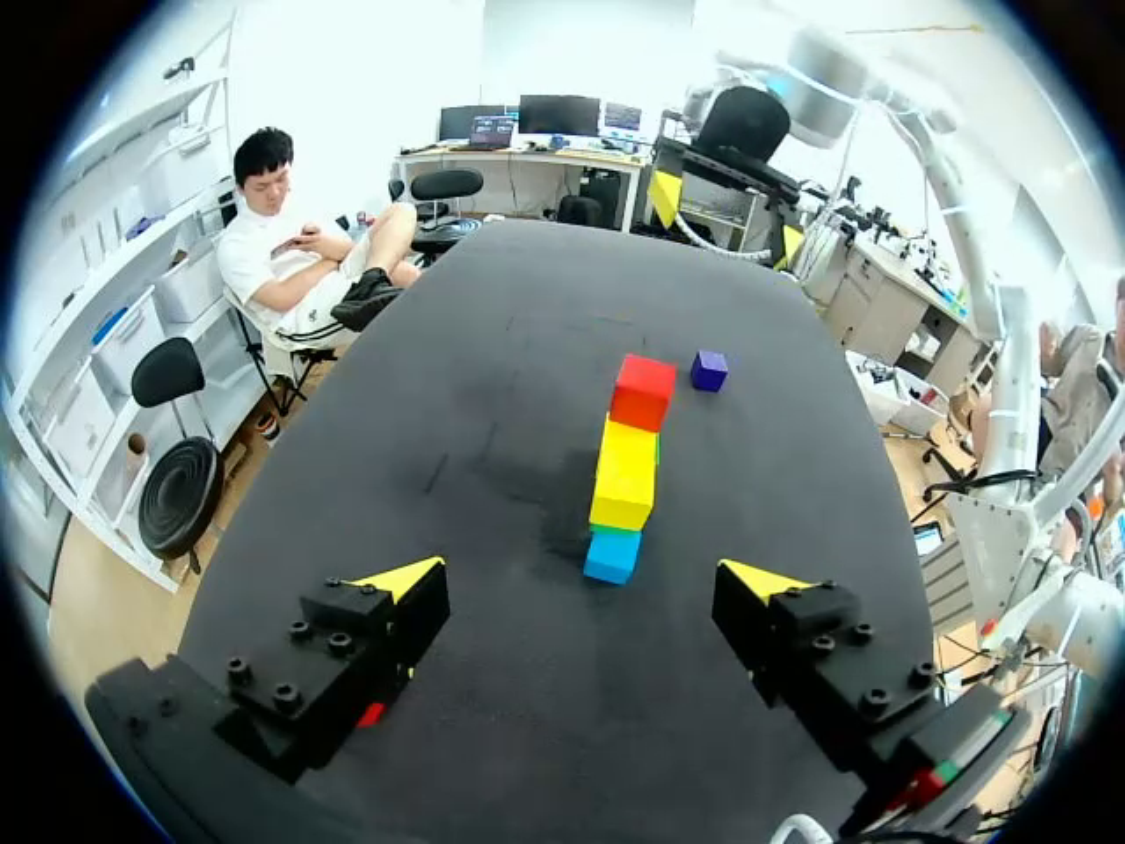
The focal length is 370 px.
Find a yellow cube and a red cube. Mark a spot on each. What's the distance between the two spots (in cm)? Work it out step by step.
Yellow cube: pixel (626, 461), depth ≈ 20.3 cm
Red cube: pixel (645, 382), depth ≈ 20.4 cm
Difference across the image ≈ 4.5 cm
Depth difference = 20.4 - 20.3 = 0.1 cm
Distance = √(difference across the image² + depth difference²) = √(4.5² + 0.1²) = 4.5 cm
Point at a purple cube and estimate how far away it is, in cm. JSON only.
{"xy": [709, 370], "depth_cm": 36.5}
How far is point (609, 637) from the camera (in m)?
0.217
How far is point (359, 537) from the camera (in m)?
0.240
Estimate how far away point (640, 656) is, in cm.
20.9
